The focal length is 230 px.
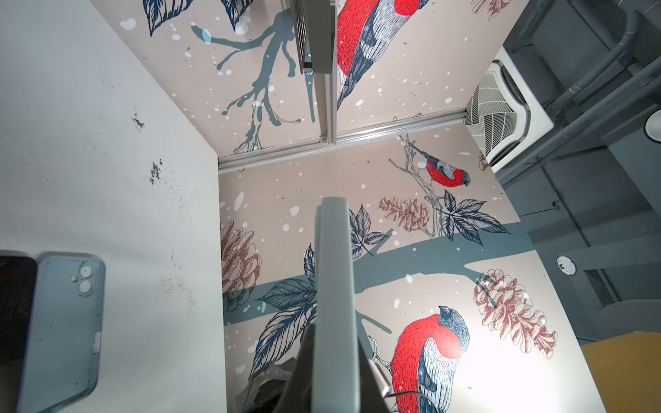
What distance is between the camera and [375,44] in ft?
1.978

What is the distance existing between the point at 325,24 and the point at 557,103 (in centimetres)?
226.0

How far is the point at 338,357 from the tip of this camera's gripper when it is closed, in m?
0.041

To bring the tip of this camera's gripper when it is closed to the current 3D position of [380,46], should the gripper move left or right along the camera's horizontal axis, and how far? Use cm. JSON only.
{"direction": "right", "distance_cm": 13.5}

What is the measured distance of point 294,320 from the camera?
0.681m

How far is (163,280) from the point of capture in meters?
0.437

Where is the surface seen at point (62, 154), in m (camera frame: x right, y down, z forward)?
(-0.345, -0.057, 0.301)

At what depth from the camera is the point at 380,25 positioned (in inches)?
22.21

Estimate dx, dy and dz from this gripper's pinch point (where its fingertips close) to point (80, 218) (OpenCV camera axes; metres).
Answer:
(-0.328, -0.030, 0.213)

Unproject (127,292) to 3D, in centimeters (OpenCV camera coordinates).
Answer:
(-30.9, 13.0, 35.7)

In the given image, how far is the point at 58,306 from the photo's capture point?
0.858 feet

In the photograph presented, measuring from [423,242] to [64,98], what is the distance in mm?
816

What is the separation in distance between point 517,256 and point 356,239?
48.3 centimetres

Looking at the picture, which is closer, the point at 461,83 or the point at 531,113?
the point at 461,83

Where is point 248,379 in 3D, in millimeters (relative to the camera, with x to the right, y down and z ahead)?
(-221, 459, 640)

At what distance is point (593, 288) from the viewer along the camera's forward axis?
1771 mm

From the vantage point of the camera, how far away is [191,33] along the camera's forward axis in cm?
49.0

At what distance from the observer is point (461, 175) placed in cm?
80.7

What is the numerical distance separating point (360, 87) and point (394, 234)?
0.441m

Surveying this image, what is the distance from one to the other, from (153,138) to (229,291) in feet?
1.495

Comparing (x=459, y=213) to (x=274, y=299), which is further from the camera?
(x=459, y=213)

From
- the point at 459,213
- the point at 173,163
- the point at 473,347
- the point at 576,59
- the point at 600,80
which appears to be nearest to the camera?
the point at 173,163

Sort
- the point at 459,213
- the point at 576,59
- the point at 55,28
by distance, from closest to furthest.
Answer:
the point at 55,28 < the point at 459,213 < the point at 576,59

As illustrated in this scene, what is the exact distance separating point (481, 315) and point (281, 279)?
0.588 meters

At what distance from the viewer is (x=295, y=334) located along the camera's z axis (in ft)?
2.194

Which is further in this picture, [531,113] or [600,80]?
[531,113]

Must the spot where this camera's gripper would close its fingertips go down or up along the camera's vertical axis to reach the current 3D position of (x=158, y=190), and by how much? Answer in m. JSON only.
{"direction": "up", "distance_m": 0.072}
